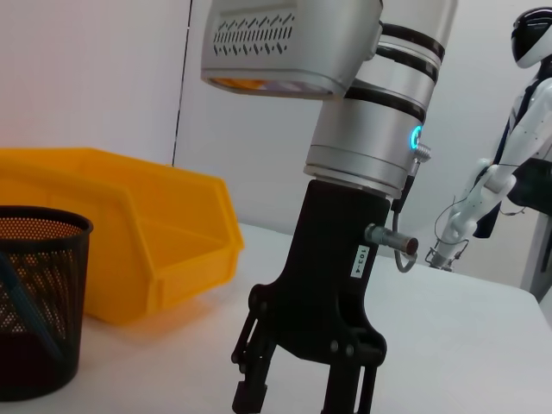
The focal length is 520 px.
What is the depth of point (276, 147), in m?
0.86
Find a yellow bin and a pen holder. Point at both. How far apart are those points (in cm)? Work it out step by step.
Yellow bin: pixel (167, 243), depth ≈ 54.0 cm
Pen holder: pixel (43, 241), depth ≈ 30.8 cm
Offset in the image plane ≈ 3.1 cm
Depth offset = 54.0 - 30.8 = 23.2 cm
Total distance = √(offset in the image plane² + depth offset²) = √(3.1² + 23.2²) = 23.4 cm
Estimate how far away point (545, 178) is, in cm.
185.2
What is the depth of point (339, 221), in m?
0.26
